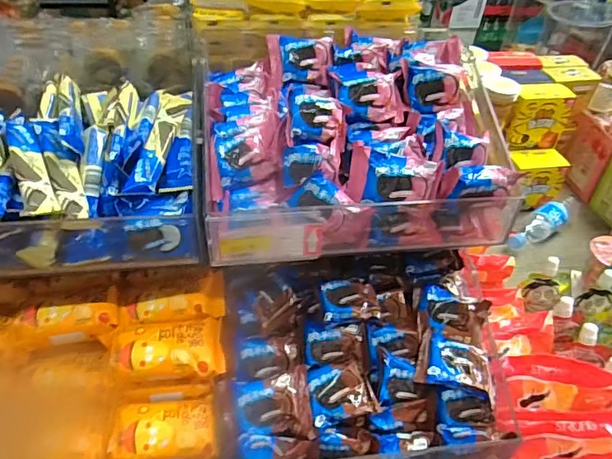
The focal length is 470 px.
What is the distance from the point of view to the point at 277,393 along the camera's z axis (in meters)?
0.450

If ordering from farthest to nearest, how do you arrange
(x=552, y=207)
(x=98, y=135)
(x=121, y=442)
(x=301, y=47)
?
(x=552, y=207)
(x=301, y=47)
(x=98, y=135)
(x=121, y=442)

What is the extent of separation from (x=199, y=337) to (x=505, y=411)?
32.4 centimetres

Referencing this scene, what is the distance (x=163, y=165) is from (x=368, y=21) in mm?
359

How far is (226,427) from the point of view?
44.7cm

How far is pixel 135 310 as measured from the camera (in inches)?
18.96

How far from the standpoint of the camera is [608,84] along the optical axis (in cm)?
122.8

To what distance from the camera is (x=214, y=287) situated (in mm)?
493

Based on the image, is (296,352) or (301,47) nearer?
(296,352)

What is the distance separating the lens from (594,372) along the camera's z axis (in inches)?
22.15

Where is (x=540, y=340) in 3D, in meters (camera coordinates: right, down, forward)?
(0.321, 0.152, 0.644)

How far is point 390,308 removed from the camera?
0.517m

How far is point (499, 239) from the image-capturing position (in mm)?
473

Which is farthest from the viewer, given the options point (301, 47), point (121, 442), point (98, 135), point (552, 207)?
point (552, 207)

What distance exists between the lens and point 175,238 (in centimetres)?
42.0

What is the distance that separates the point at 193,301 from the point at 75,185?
15.6 cm

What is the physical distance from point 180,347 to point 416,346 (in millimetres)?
241

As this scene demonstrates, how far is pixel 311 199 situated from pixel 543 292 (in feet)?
1.665

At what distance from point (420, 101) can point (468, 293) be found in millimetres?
229

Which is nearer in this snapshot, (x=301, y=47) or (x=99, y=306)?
(x=99, y=306)

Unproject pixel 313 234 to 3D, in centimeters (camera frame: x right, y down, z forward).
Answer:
(0.7, 0.5, 43.2)

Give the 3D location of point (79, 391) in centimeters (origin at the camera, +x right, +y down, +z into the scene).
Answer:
(-21.4, 15.3, 44.5)

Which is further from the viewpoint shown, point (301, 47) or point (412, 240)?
point (301, 47)
